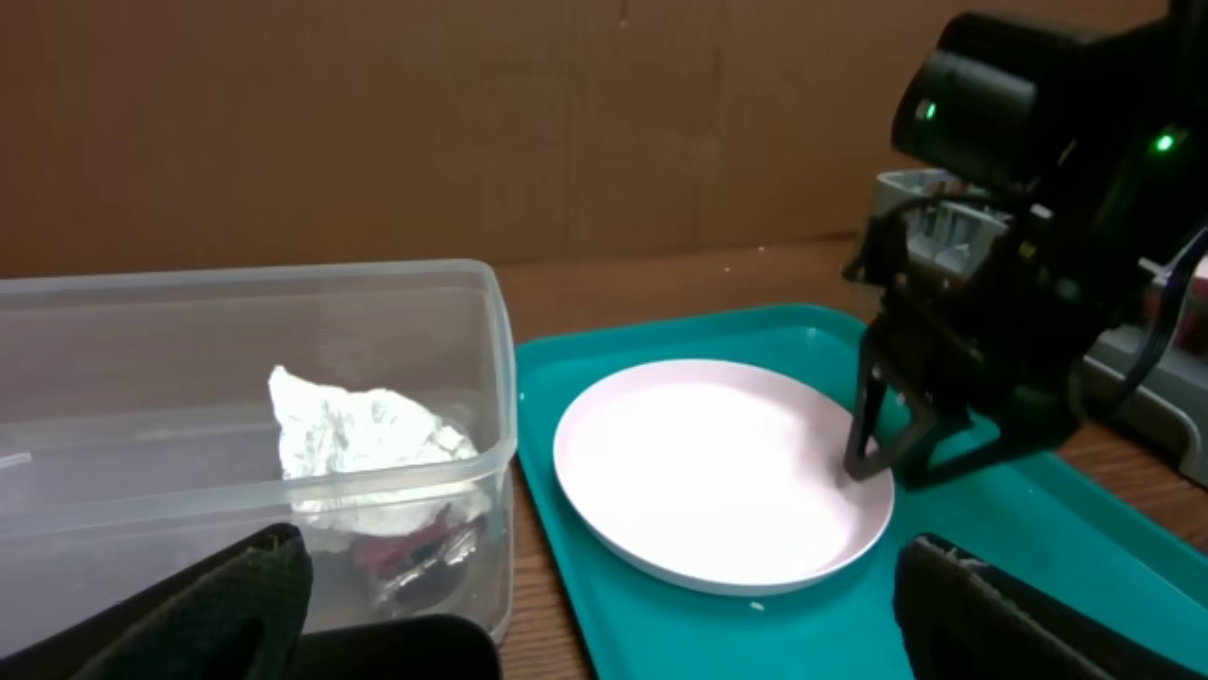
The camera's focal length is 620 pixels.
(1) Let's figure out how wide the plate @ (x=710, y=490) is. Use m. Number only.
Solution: 0.181
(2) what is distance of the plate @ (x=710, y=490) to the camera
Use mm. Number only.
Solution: 344
